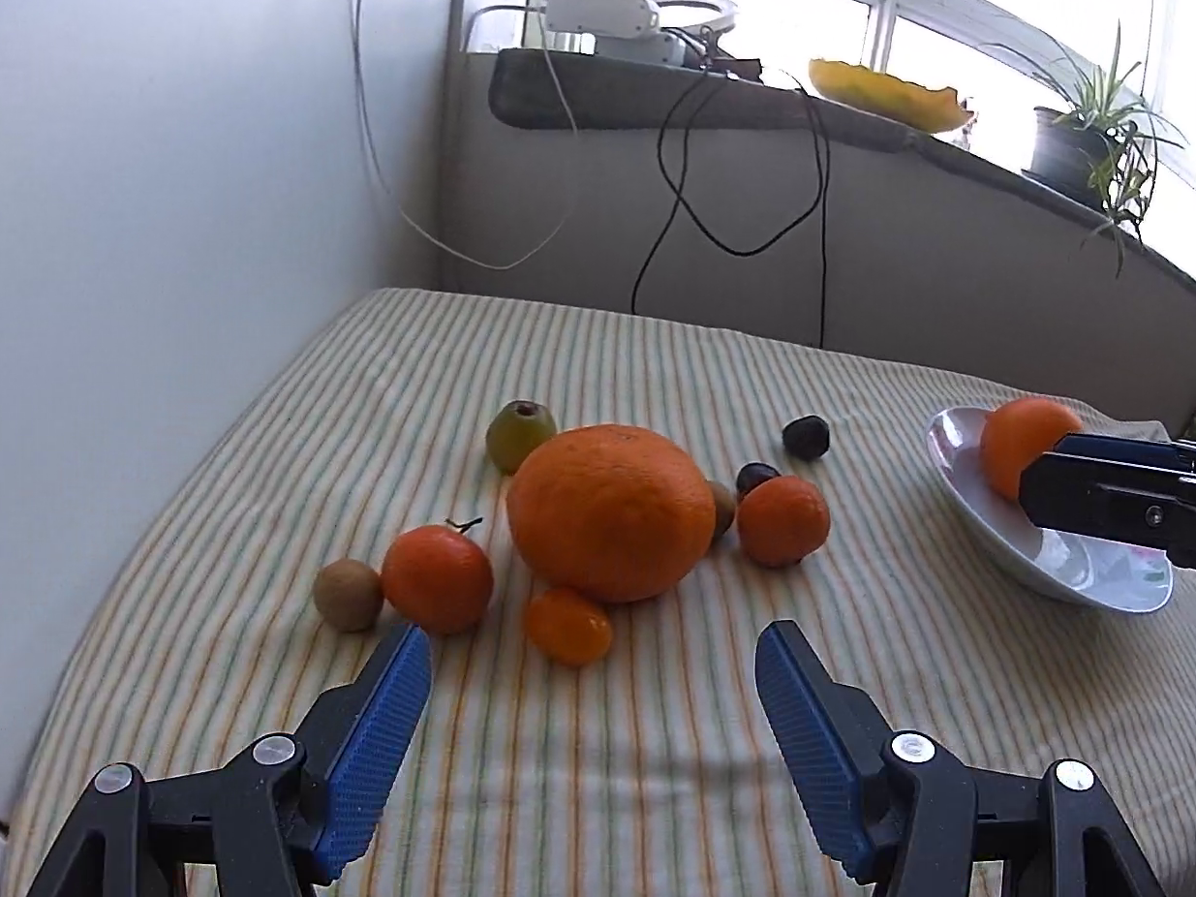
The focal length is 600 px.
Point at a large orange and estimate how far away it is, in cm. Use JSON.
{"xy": [608, 507], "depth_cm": 18.6}
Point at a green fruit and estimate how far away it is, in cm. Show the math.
Pixel: (522, 423)
Opposite edges: (489, 458), (544, 407)
Size in the image = sqrt((544 - 489)^2 + (458 - 407)^2) = 75 px
True size ≈ 3.4 cm
Distance from the camera = focal length * true size / size in the image = 600 * 3.4 / 75 = 27.2 cm
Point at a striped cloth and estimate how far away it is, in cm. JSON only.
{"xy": [593, 887], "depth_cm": 13.2}
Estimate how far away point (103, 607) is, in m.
0.173
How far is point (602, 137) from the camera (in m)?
0.509
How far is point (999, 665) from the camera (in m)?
0.202
